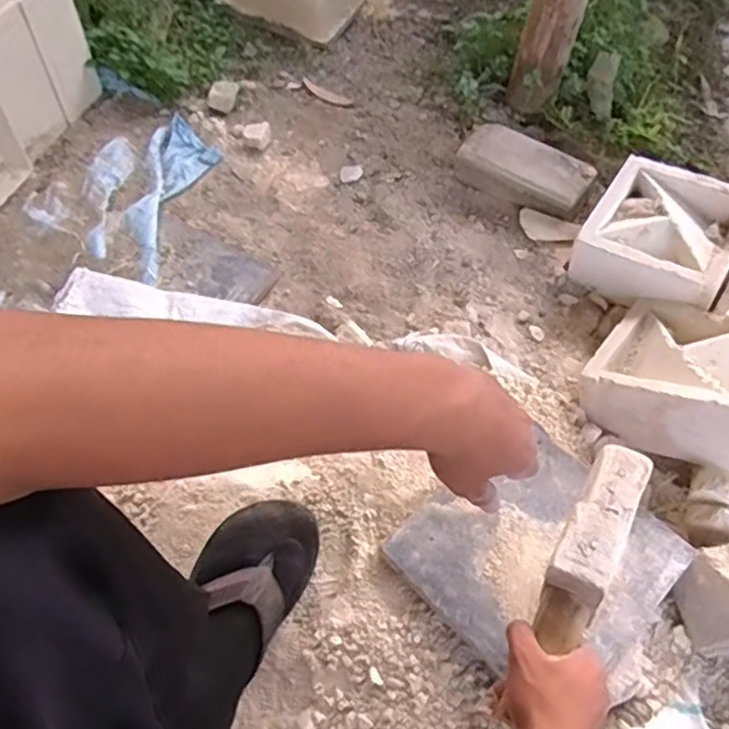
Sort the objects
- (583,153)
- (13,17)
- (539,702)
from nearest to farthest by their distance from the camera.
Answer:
(539,702)
(13,17)
(583,153)

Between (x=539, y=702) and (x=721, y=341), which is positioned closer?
(x=539, y=702)

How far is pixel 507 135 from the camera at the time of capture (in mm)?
1063

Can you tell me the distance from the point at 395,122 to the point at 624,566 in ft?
2.870

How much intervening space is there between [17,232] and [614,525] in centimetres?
90.3

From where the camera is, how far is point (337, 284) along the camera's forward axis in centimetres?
97.2

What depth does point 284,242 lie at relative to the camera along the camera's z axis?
1.016 m

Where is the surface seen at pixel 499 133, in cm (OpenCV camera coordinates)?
(22.4, -38.1, 107.0)

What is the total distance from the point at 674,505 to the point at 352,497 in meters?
0.398

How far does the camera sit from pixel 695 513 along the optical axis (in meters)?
0.713

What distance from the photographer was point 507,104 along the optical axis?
1.201 meters

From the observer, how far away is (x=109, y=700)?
10.72 inches

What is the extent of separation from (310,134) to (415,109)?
0.207 metres

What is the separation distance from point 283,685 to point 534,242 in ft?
2.364

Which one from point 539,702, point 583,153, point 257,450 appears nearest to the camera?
point 257,450

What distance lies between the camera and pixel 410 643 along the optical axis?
63.8 cm

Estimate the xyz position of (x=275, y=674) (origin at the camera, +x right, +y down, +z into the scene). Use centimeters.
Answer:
(-9.0, 31.4, 64.7)

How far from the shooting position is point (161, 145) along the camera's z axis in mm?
1110

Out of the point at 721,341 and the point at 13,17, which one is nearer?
the point at 721,341

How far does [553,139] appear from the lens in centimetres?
114.5

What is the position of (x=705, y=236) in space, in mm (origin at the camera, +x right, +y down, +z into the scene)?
(483, -182, 894)

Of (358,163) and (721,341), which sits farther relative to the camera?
(358,163)

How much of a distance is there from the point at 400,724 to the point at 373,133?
0.948 meters
